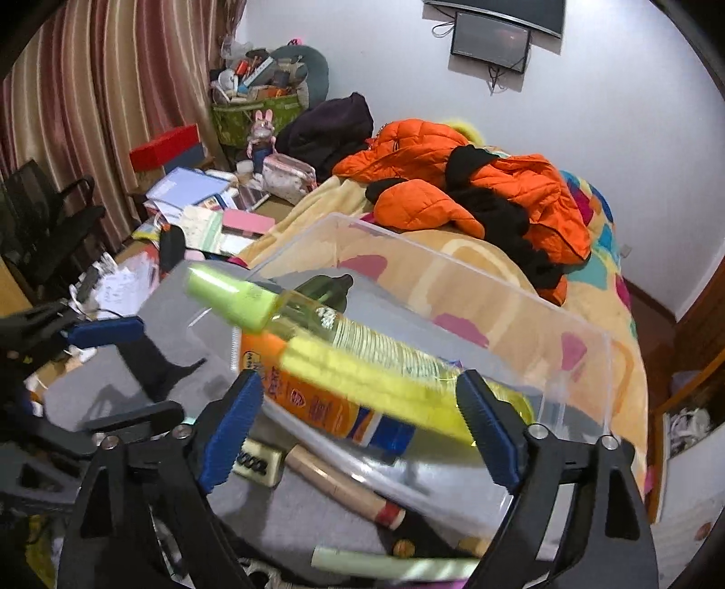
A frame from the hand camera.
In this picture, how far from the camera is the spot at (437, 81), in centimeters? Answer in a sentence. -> The spot at (437, 81) lies at roughly 116.2 centimeters from the camera.
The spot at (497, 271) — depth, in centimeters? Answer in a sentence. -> The distance from the camera to the spot at (497, 271) is 39.1 centimeters.
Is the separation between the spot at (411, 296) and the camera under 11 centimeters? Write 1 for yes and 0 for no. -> 0
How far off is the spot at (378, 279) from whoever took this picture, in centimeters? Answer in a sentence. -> The range from the camera to the spot at (378, 279) is 24.8 centimeters.
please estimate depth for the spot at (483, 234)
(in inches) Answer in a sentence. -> Measured from the camera, the spot at (483, 234) is 17.8 inches away.
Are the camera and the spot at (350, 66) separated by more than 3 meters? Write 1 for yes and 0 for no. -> 0
